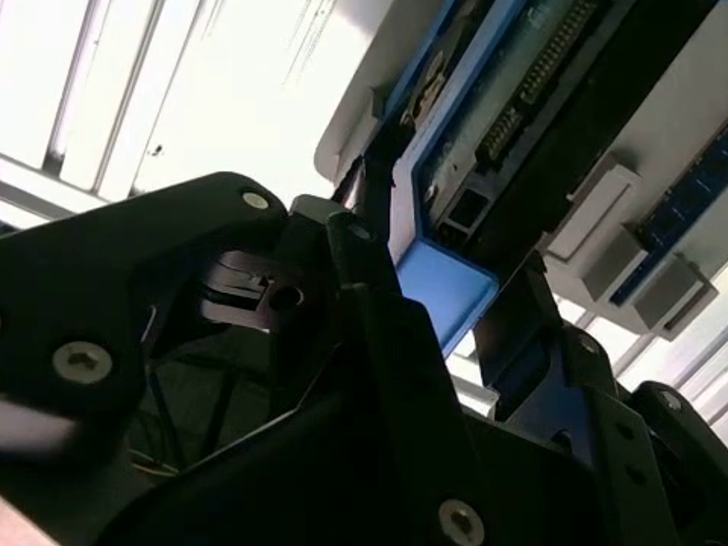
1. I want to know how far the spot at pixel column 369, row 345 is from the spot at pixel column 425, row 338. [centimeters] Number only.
1.1
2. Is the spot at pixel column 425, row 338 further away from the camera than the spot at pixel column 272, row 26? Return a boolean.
False
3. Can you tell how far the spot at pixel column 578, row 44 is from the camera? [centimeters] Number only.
10.7
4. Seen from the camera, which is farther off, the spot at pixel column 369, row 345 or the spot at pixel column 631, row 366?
spot at pixel column 631, row 366
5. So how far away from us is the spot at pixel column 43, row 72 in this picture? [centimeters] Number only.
26.9
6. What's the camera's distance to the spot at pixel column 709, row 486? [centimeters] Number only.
9.5
